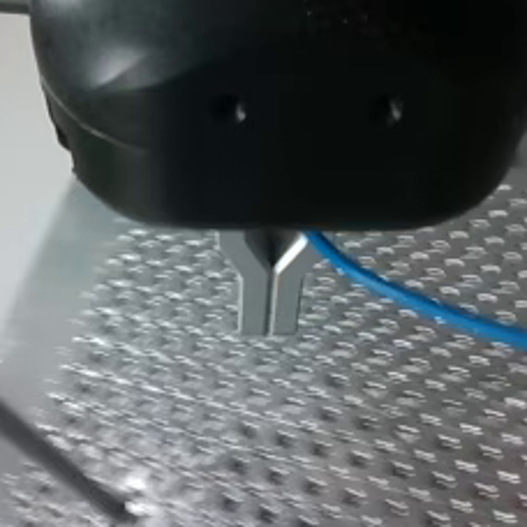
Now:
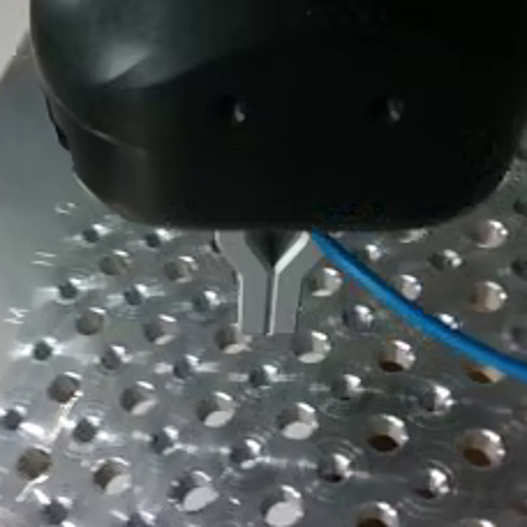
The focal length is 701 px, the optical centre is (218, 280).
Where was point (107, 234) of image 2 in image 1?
out of view
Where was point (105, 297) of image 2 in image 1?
out of view
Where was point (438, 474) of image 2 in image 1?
out of view
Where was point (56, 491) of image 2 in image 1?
out of view
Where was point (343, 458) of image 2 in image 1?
out of view
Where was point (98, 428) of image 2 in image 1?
out of view
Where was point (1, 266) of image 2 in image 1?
out of view
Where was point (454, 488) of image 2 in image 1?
out of view
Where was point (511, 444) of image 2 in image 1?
out of view
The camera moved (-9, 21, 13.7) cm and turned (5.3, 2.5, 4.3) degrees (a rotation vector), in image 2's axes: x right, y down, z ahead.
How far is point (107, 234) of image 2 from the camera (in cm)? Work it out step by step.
Match in image 1: out of view, so can't triangulate
Depth ≈ 20.9 cm
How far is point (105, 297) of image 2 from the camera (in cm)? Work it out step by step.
Match in image 1: out of view, so can't triangulate
Depth ≈ 19.5 cm
